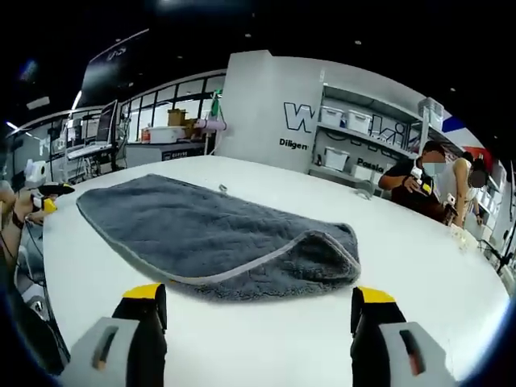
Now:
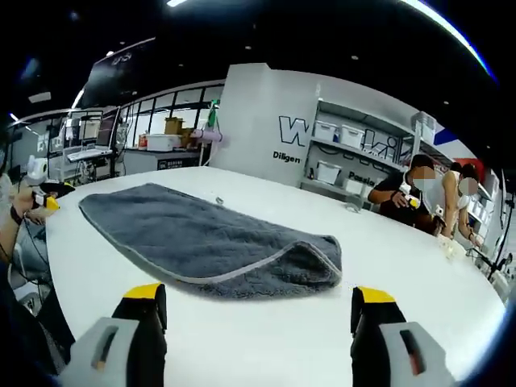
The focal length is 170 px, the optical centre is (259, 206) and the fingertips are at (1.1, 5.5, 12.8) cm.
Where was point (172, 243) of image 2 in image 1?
[168, 236]
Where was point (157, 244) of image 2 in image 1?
[151, 239]
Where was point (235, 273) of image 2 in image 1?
[238, 270]
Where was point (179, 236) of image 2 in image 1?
[176, 228]
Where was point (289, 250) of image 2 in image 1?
[301, 241]
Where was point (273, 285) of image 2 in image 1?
[283, 283]
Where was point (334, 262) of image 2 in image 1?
[352, 254]
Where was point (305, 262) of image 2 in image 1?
[320, 254]
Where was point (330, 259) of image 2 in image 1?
[348, 250]
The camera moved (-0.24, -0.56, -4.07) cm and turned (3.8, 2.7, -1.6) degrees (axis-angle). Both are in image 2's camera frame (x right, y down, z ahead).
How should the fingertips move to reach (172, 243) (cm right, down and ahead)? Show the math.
Same point in image 1: (168, 236)
Lens distortion: large, but it mostly cancels out here
Corrected for the turn = (168, 236) rotated by (-3.8, -2.7, 1.6) degrees = (155, 246)
Disparity in x = 155 - 172 = -17 px
Pixels from centre = 155 - 259 = -104 px
Depth = (focal length * move right - pixels from centre * move ahead) / disparity = (170 * (-0.24) - (-104) * (-4.07)) / (-17) = (-40.8 - 423.28) / (-17) = -464.08 / (-17) = 27.3 cm
Right of the camera ~ -15.7 cm
Down from the camera ~ 6.6 cm
From the fingertips = (right, down, depth) - fingertips = (-15.7, 6.6, 27.3) - (1.1, 5.5, 12.8) = (-16.8, 1.1, 14.5) cm
Would closing now pinch that exact spot? no
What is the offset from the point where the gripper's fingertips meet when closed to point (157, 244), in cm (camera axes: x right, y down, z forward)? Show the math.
Same point in image 1: (151, 239)
Lens distortion: large, but it mostly cancels out here
Corrected for the turn = (151, 239) rotated by (-3.8, -2.7, 1.6) degrees = (137, 249)
Disparity in x = 137 - 157 = -20 px
Pixels from centre = 137 - 259 = -122 px
Depth = (focal length * move right - pixels from centre * move ahead) / disparity = (170 * (-0.24) - (-122) * (-4.07)) / (-20) = (-40.8 - 496.54) / (-20) = -537.34 / (-20) = 26.9 cm
Right of the camera ~ -19.0 cm
Down from the camera ~ 7.0 cm
From the fingertips = (right, down, depth) - fingertips = (-19.0, 7.0, 26.9) - (1.1, 5.5, 12.8) = (-20.1, 1.5, 14.1) cm
Would closing now pinch that exact spot? no
